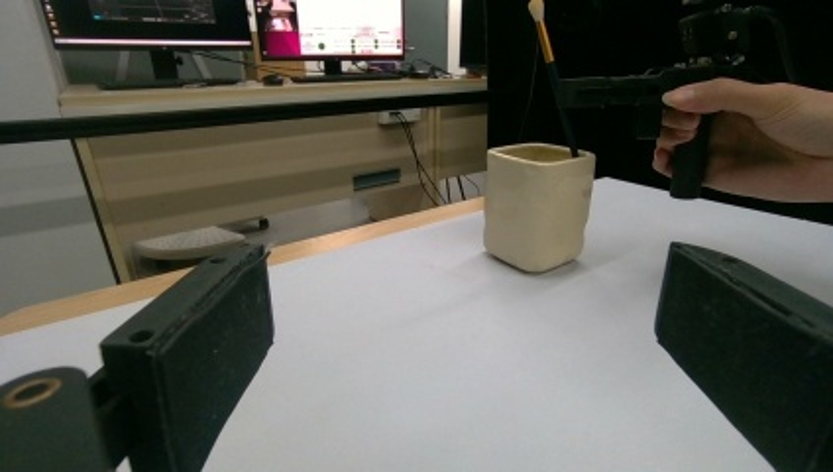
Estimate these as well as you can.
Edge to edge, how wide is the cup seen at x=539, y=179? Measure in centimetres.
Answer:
About 9.5 centimeters.
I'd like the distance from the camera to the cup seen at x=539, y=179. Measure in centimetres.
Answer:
About 36.2 centimeters.
